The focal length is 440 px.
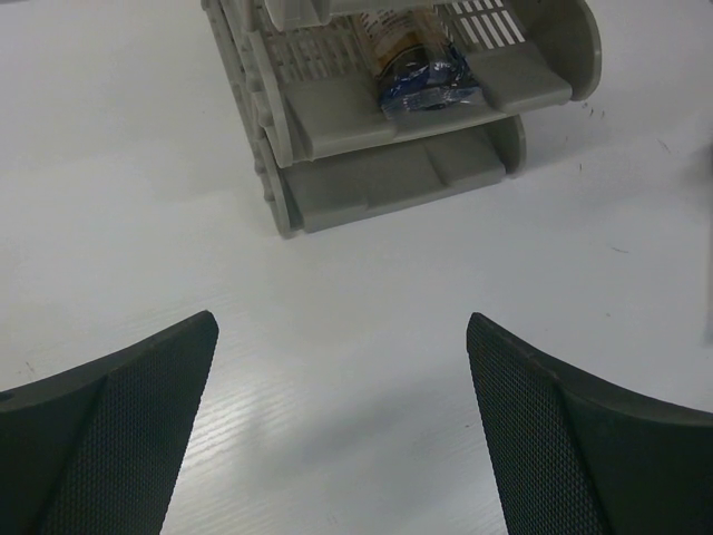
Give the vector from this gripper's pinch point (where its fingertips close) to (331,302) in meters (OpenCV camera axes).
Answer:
(-0.015, 0.009, 0.216)

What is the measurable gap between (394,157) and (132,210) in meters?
0.24

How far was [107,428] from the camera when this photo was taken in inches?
3.34

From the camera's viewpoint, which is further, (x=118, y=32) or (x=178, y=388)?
(x=118, y=32)

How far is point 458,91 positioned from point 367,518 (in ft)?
1.02

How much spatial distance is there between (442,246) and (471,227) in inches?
1.45

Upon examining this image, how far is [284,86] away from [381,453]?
27.1cm

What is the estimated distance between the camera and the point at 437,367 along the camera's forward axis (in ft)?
1.18

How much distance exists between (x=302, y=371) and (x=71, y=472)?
272mm

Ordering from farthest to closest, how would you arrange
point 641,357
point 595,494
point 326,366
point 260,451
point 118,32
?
point 118,32, point 641,357, point 326,366, point 260,451, point 595,494

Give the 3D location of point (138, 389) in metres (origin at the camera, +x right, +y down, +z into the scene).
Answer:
(-0.048, 0.026, 0.097)

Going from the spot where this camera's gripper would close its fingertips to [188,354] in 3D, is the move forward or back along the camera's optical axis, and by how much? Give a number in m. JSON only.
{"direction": "back", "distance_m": 0.024}

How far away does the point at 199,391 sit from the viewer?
131mm

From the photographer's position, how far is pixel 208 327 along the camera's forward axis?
0.14m

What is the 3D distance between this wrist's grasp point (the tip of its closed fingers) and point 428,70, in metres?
0.20

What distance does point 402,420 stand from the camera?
341mm

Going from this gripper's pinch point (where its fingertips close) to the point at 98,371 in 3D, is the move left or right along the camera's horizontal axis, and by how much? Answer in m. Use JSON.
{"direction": "left", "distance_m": 0.049}

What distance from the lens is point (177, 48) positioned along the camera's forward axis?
17.14 inches

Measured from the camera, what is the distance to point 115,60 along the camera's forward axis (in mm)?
419

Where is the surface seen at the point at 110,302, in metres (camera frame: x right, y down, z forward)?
(-0.192, 0.024, 0.339)

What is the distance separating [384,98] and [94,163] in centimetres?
26.5

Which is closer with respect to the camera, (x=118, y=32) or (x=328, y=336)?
(x=328, y=336)

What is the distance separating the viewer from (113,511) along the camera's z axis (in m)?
0.09

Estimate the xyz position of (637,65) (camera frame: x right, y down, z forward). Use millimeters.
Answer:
(345, -253, 531)

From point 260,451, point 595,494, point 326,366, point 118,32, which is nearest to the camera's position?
point 595,494

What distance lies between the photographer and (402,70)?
28.4 cm

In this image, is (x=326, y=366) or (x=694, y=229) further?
(x=694, y=229)
